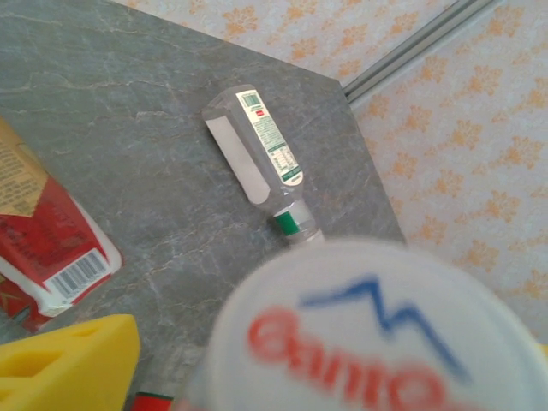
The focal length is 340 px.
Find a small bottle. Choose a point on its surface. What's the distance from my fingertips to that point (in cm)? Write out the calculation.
Where the fingertips would meet: pixel (274, 330), depth ≈ 9.4 cm
Small bottle: pixel (252, 143), depth ≈ 36.2 cm
Forward = object depth - fingertip depth = 36.2 - 9.4 = 26.8 cm
Right of the fingertips ≈ -2.0 cm
Down from the fingertips ≈ -10.2 cm
Straight-line distance = √(forward² + right² + down²) = √(26.8² + (-2.0)² + (-10.2)²) = 28.7 cm
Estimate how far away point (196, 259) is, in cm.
33.0
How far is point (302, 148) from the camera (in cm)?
52.5
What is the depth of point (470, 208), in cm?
60.0
